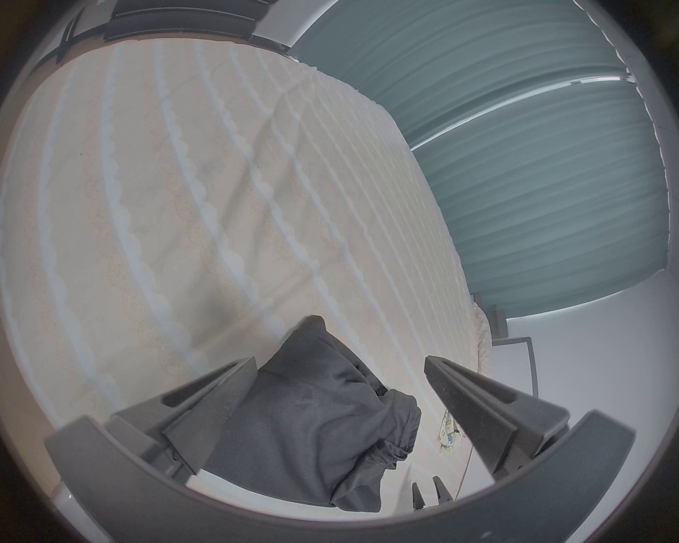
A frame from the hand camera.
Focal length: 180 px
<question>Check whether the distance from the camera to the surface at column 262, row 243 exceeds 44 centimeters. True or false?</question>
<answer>false</answer>
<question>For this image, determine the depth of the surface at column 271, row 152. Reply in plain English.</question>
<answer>Along the camera's viewing axis, the surface at column 271, row 152 is 22 centimeters out.</answer>
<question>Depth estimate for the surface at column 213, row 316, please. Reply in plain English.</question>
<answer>In camera coordinates, the surface at column 213, row 316 has a depth of 14 centimeters.</answer>
